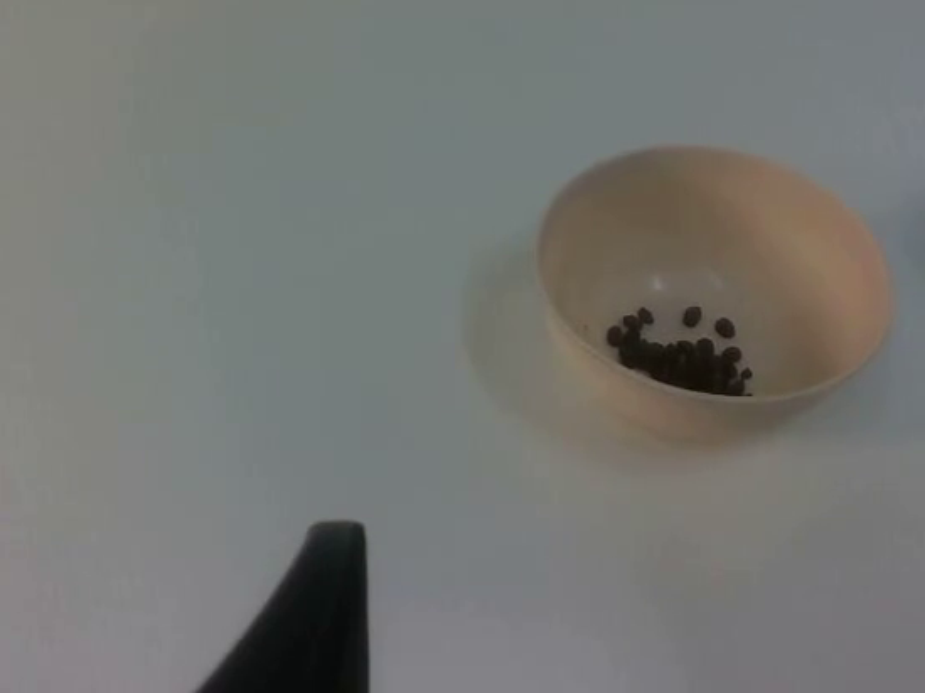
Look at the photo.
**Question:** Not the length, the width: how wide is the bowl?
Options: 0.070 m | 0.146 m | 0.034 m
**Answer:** 0.146 m

